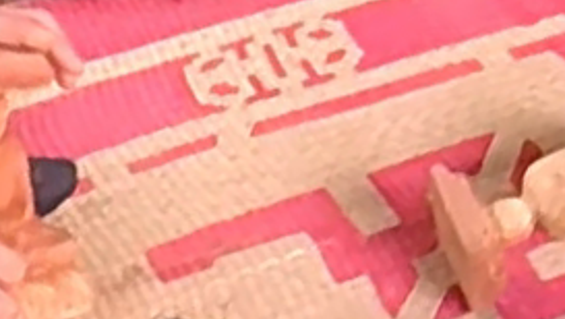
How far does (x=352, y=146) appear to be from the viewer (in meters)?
0.965

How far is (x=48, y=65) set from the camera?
806mm

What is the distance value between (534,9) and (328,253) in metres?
0.325

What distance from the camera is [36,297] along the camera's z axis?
819 millimetres

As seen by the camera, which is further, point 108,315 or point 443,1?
point 443,1

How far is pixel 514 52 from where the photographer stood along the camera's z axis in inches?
40.53

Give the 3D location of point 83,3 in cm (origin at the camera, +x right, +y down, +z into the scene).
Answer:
(-17.8, -14.0, 113.4)

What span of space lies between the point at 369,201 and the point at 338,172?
40 mm

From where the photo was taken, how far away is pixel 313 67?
40.74 inches

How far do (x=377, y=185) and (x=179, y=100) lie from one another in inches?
7.54

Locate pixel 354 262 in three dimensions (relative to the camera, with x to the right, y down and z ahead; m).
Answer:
(0.051, 0.072, 0.874)

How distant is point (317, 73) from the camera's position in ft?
3.374

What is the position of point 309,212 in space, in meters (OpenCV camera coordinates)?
(0.020, 0.039, 0.919)

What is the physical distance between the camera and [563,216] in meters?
0.808

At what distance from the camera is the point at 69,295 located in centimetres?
83.9

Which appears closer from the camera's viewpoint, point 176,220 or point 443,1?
point 176,220

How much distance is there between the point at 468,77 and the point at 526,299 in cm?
24.2

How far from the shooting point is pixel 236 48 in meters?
1.051

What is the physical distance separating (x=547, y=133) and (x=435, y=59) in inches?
5.02

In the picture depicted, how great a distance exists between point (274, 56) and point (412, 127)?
0.463 feet
